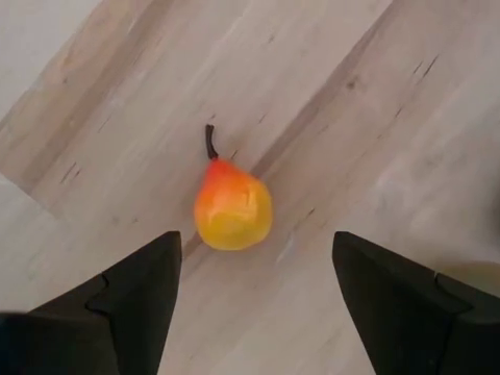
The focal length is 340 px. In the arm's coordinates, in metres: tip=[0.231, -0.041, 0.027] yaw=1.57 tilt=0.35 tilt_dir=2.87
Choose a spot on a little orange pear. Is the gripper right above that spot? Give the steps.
Little orange pear: at (231, 206)
Spot straight below the gripper: (252, 241)
Offset right in the picture ≈ -0.008 m
Offset up in the picture ≈ 0.014 m
Picture right, in the arm's axes = (cos(yaw), sin(yaw)) = (cos(1.57), sin(1.57)) = (0.001, 1.000)
Picture up, in the arm's axes = (-sin(yaw), cos(yaw)) = (-1.000, 0.001)
Move = offset right * picture right + offset up * picture up = -0.008 * (0.001, 1.000) + 0.014 * (-1.000, 0.001) = (-0.014, -0.008) m
Target = tip + move = (0.231, -0.041) + (-0.014, -0.008) = (0.217, -0.049) m
Distance to move = sqrt((-0.014)^2 + (-0.008)^2) = 0.016 m
Lined up (within 0.02 m)? 0.016 < 0.02, so yes
